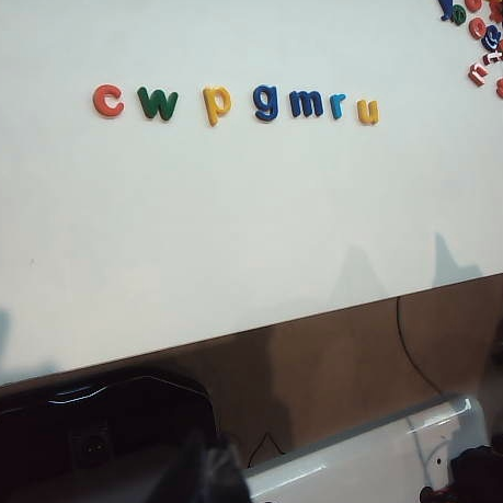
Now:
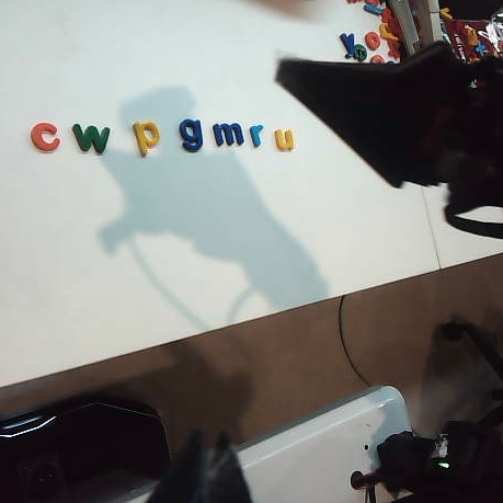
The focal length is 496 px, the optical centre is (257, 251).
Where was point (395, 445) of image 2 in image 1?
[471, 461]
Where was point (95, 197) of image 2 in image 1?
[159, 170]
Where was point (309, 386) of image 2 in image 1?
[361, 374]
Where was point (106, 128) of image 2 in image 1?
[174, 93]
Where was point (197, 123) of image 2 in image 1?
[273, 90]
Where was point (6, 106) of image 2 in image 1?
[67, 65]
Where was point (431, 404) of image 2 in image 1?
[490, 403]
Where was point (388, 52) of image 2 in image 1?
[489, 15]
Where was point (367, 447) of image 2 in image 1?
[440, 461]
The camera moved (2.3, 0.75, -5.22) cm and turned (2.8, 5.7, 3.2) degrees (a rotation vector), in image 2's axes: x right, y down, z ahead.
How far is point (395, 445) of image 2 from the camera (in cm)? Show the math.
Same point in image 1: (471, 461)
Lens distortion: small
Without the rotation = (471, 461) rotated by (-2.8, -5.7, -3.2) degrees = (430, 471)
Disparity in x = 430 − 395 = 35 px
Pixels from centre = 430 − 257 = 173 px
Depth = (focal length × move right − pixels from centre × move ahead) ÷ disparity = (496 × 2.3 − 173 × (-5.22)) ÷ 35 = (1140.8 − (-903.06)) ÷ 35 = 2043.86 ÷ 35 = 58.4 cm
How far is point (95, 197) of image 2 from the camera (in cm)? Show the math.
Same point in image 1: (159, 170)
Lens distortion: small
Without the rotation = (159, 170) rotated by (-2.8, -5.7, -3.2) degrees = (104, 200)
Disparity in x = 104 − 95 = 9 px, too small to triangulate
Depth by eye ≈ 45.4 cm
